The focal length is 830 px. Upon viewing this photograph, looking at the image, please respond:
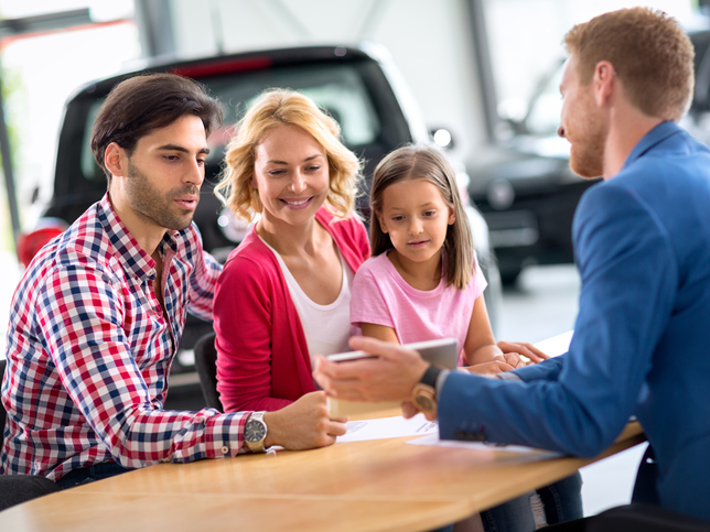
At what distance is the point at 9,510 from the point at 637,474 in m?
1.18

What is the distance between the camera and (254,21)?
32.0ft

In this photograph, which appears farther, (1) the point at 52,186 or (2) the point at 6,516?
(1) the point at 52,186

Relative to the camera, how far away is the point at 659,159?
146cm

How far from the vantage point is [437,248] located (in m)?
2.28

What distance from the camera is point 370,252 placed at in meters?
2.43

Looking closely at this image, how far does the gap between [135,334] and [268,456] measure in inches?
21.7

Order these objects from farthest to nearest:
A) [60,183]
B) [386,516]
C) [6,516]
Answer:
[60,183] → [6,516] → [386,516]

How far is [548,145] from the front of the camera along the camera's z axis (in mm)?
7249

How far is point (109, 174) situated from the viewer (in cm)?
233

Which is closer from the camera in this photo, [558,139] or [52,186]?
[52,186]

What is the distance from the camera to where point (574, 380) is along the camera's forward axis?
52.8 inches

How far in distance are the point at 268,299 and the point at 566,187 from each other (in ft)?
16.3

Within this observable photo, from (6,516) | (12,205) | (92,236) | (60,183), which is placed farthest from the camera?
(12,205)

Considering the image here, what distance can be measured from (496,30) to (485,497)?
36.0 feet

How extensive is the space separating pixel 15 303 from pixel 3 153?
817 centimetres

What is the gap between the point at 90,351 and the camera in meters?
1.81

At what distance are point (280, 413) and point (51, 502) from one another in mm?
465

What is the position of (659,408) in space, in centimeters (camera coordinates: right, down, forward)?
(52, 24, 139)

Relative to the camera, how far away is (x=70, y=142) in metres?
3.54

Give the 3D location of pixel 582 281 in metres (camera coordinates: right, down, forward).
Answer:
(0.40, 0.03, 1.44)

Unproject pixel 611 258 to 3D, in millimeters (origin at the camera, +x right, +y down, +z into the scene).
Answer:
(418, -13, 1345)

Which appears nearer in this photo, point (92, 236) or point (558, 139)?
point (92, 236)
